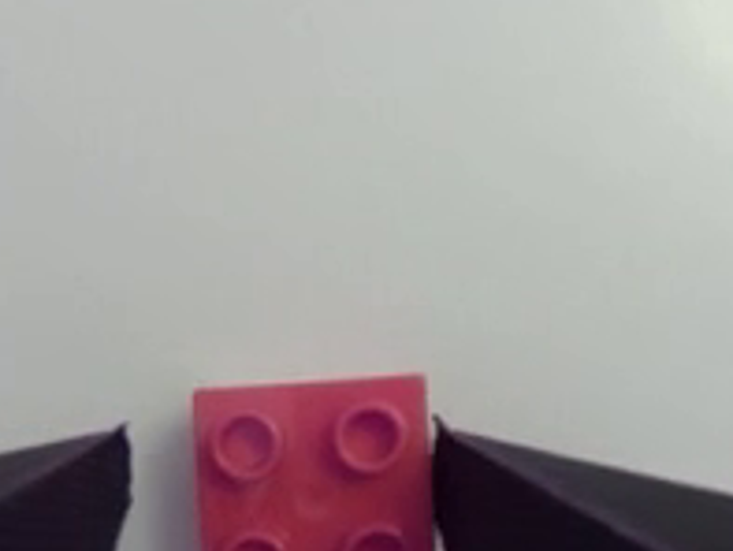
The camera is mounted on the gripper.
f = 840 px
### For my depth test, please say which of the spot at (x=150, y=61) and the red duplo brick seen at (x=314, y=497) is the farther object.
the spot at (x=150, y=61)

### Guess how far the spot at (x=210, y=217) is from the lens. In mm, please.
approximately 133 mm

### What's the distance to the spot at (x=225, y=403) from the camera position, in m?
approximately 0.116 m

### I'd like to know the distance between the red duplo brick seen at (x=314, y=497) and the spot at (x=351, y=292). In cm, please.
approximately 3.3 cm

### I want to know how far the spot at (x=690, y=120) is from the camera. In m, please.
approximately 0.134 m

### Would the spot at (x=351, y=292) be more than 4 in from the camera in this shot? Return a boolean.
true

